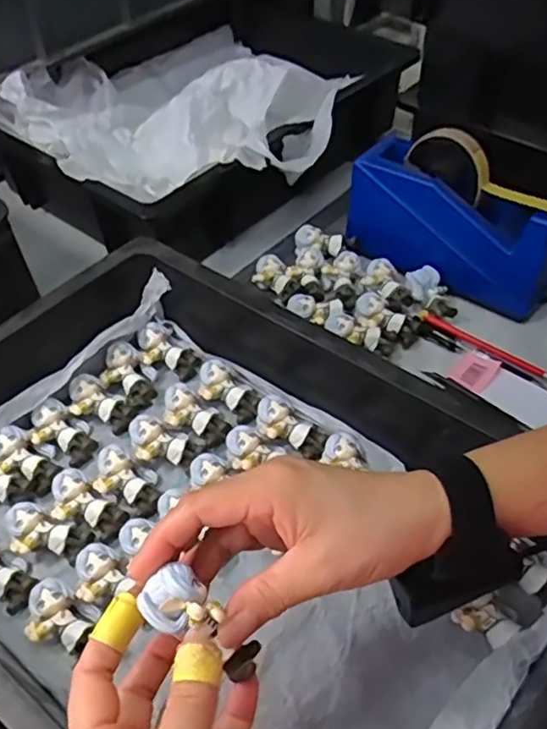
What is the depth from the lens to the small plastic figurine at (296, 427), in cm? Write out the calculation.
Opposite edges: (257, 409), (324, 445)
Real size across the line of sight: about 6.0 cm
Apparent size = sqrt((324 - 257)^2 + (445 - 409)^2) = 76 px
Focal length: about 610 px
Distance = focal length * real size / apparent size = 610 * 6.0 / 76 = 48.2 cm
